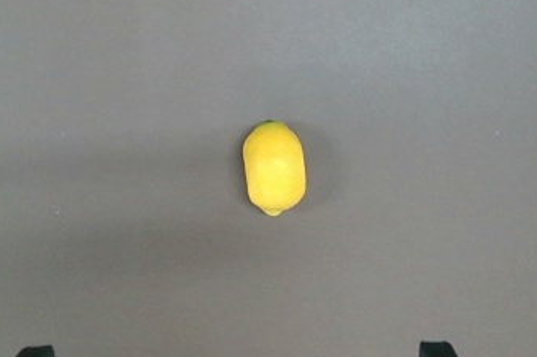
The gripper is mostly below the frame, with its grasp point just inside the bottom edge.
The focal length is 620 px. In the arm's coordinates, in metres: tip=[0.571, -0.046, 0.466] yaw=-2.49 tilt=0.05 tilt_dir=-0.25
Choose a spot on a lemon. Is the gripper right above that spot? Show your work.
Lemon: at (272, 151)
Spot straight below the gripper: (277, 162)
Error right in the image ≈ -0.004 m
Error up in the image ≈ 0.009 m
Image right, in the arm's axes = (cos(yaw), sin(yaw)) = (cos(-2.49), sin(-2.49)) = (-0.795, -0.606)
Image up, in the arm's axes = (-sin(yaw), cos(yaw)) = (0.606, -0.795)
Move = error right * image right + error up * image up = -0.004 * (-0.795, -0.606) + 0.009 * (0.606, -0.795) = (0.009, -0.005) m
Goal = tip + move = (0.571, -0.046) + (0.009, -0.005) = (0.580, -0.051) m
Distance to move = sqrt(0.009^2 + (-0.005)^2) = 0.010 m
Lined up (within 0.02 m)? 0.010 < 0.02, so yes
